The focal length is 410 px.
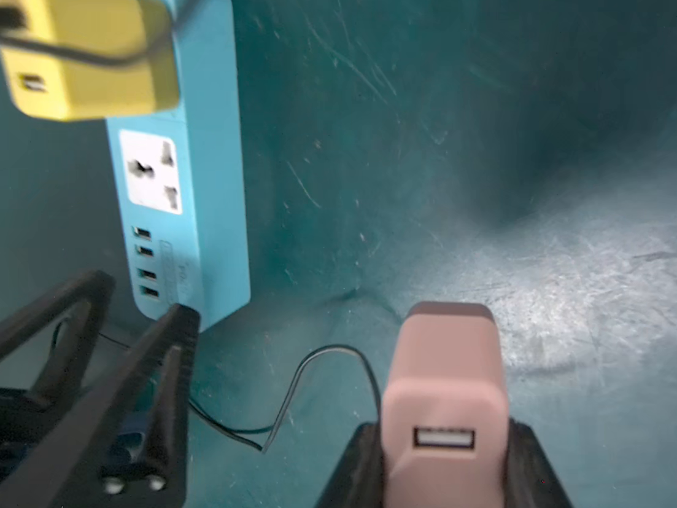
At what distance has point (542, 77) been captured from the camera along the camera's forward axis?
0.454 ft

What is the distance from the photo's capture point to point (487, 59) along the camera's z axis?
14.7cm

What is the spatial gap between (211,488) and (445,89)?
313 millimetres

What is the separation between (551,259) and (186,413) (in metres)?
0.17

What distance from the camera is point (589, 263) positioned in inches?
5.92

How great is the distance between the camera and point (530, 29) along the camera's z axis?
0.14 metres

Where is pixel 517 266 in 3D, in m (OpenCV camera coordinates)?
(0.077, 0.005, 0.167)

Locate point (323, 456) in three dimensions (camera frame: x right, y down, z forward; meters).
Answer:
(-0.006, 0.113, 0.270)

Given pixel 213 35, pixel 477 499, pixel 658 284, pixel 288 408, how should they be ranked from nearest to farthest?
pixel 477 499 < pixel 658 284 < pixel 213 35 < pixel 288 408

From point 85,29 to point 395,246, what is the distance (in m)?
0.14

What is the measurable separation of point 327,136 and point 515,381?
0.14m

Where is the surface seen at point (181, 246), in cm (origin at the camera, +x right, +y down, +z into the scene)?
(-7.1, -0.5, 21.9)

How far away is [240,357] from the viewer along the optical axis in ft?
0.91

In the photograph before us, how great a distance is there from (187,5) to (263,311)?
0.15 meters

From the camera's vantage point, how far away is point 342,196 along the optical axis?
203 mm

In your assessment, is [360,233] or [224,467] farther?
[224,467]

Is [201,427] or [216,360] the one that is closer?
[216,360]

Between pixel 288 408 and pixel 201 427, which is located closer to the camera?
pixel 288 408

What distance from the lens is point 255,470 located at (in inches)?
12.13

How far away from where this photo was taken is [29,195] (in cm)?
33.4

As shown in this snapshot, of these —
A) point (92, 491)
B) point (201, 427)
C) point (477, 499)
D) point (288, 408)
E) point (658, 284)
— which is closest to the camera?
point (477, 499)

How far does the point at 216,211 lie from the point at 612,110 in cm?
18.2

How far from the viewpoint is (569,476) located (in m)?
0.19
